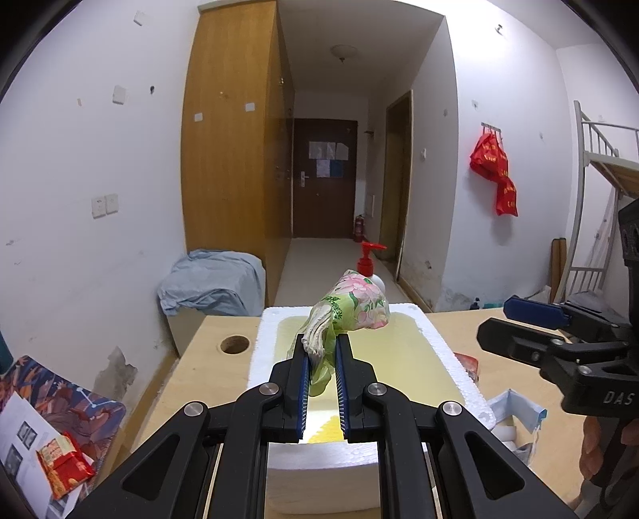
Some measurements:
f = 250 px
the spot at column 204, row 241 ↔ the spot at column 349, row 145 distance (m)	3.06
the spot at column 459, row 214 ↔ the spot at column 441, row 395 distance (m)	1.65
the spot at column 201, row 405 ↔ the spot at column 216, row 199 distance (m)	1.64
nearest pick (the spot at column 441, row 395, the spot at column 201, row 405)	spot at column 201, row 405
